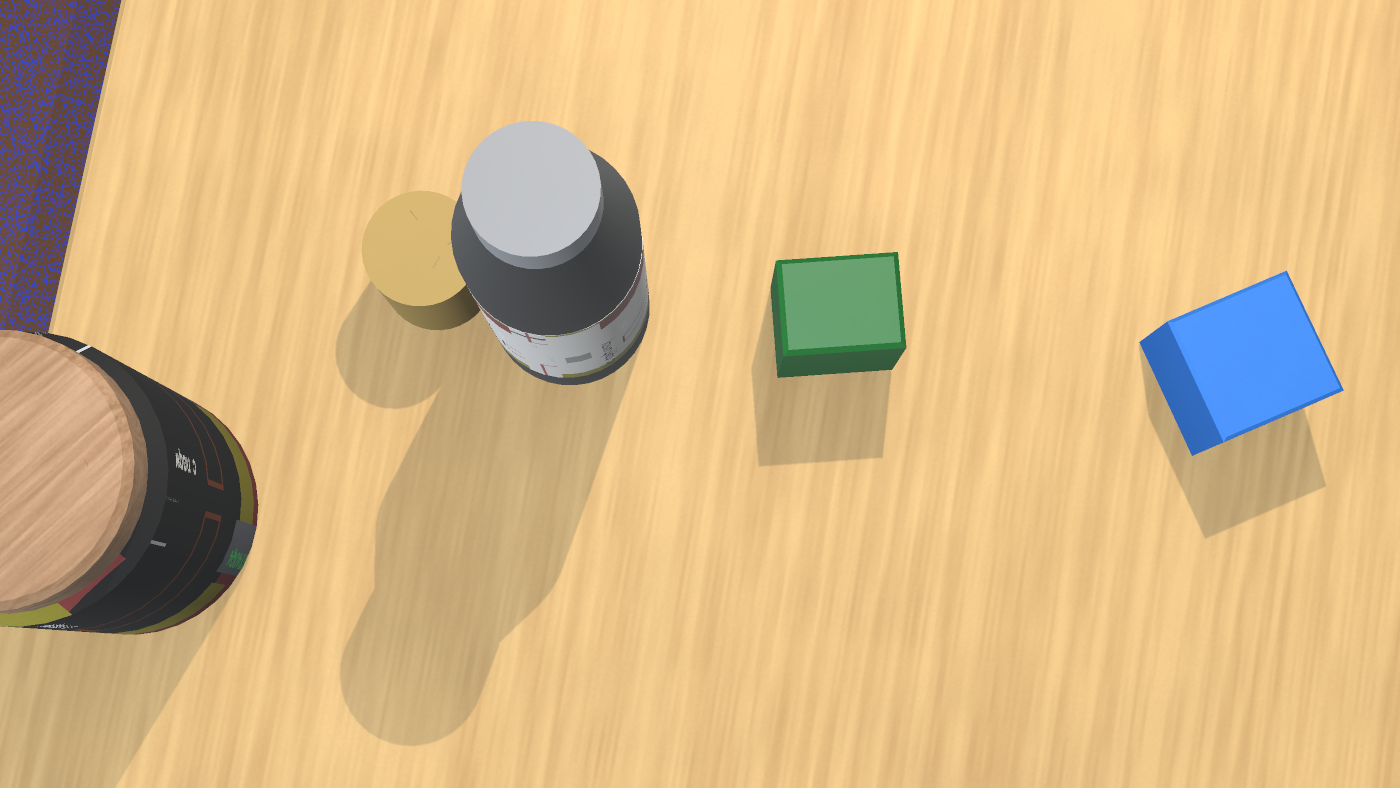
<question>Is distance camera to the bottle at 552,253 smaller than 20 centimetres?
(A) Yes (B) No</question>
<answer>(B) No</answer>
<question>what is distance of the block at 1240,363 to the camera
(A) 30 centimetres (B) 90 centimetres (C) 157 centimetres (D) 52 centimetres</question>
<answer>(D) 52 centimetres</answer>
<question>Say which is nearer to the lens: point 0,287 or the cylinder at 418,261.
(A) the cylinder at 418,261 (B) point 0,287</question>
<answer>(A) the cylinder at 418,261</answer>
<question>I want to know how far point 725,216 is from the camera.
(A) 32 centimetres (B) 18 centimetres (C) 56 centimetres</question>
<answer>(C) 56 centimetres</answer>
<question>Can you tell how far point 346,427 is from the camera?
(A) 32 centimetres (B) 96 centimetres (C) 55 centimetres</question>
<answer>(C) 55 centimetres</answer>
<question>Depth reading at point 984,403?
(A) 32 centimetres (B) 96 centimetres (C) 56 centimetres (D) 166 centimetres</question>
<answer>(C) 56 centimetres</answer>
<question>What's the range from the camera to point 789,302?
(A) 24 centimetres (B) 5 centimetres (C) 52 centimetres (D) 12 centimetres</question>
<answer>(C) 52 centimetres</answer>
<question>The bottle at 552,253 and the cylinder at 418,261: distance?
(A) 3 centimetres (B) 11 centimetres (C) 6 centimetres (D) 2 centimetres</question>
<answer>(B) 11 centimetres</answer>
